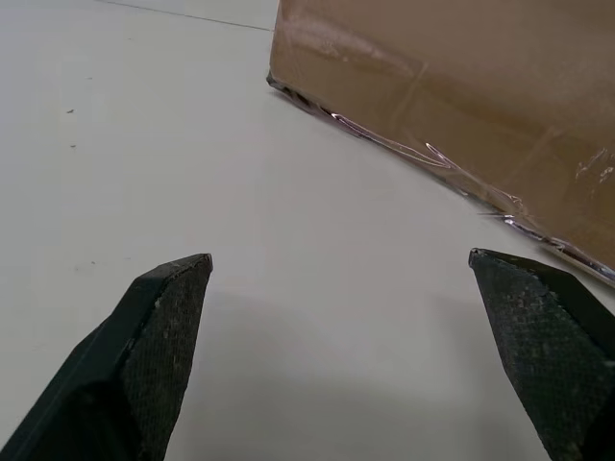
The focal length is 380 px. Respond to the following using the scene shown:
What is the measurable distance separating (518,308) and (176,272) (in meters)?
0.07

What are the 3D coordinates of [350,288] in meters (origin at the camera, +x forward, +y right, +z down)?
(0.138, 0.017, 0.022)

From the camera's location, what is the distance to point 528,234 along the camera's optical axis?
163 mm

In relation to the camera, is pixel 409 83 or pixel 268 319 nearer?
pixel 268 319

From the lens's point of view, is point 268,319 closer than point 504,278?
No

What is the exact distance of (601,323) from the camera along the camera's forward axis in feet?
0.20

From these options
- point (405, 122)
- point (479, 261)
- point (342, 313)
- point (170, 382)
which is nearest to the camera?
point (170, 382)

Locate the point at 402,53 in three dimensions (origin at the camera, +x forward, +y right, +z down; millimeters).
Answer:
(165, 43, -77)

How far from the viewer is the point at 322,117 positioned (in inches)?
8.83

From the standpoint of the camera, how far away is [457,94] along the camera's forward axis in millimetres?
157

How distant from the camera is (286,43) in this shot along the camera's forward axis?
192 millimetres

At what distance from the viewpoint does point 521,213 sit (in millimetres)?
159

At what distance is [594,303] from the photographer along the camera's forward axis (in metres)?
0.07

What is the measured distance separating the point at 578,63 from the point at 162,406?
0.530 feet

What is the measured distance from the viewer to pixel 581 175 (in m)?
0.14

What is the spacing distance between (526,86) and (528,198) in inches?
1.72

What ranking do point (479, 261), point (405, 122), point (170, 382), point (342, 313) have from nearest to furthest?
point (170, 382), point (479, 261), point (342, 313), point (405, 122)

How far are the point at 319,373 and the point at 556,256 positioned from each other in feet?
0.38

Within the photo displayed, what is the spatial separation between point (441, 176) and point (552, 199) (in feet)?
0.16

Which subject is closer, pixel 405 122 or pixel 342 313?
pixel 342 313

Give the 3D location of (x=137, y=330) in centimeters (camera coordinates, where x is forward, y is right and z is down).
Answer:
(6.3, -2.8, 1.7)

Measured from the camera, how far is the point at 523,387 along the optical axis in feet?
0.25

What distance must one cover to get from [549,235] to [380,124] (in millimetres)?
89
